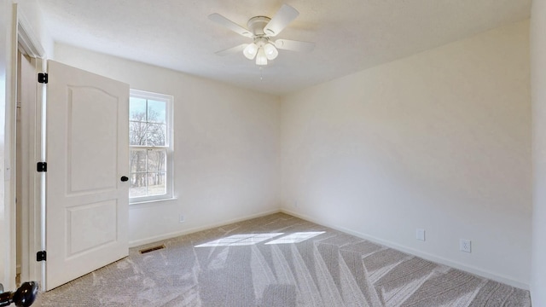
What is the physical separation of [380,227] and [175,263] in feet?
8.45

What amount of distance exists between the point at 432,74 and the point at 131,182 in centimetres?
390

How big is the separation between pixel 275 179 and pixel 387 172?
2175mm

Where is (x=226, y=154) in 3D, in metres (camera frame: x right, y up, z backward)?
(-0.78, -0.02, -3.95)

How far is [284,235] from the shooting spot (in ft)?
11.1

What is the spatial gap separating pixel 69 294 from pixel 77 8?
2.43m

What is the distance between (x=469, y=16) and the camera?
6.70 ft

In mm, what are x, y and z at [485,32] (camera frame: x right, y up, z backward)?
(2077, 1178, -2287)

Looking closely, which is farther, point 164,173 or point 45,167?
point 164,173

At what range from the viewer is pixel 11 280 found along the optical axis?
1.40 metres

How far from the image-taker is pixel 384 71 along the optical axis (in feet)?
10.1

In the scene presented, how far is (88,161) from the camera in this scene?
2.38 m

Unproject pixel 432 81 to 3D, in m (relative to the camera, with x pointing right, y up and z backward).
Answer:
(1.80, 0.82, -2.65)

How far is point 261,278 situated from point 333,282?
26.7 inches

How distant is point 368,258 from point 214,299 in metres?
1.74

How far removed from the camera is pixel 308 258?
2.66m

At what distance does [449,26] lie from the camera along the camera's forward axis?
7.22 ft

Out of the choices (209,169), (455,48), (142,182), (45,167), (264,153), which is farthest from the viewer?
(264,153)

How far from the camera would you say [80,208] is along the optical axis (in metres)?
2.31

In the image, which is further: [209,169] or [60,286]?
[209,169]

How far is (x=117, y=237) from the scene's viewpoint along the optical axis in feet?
8.61

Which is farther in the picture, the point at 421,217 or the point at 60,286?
the point at 421,217

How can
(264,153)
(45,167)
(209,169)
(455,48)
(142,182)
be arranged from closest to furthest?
1. (45,167)
2. (455,48)
3. (142,182)
4. (209,169)
5. (264,153)
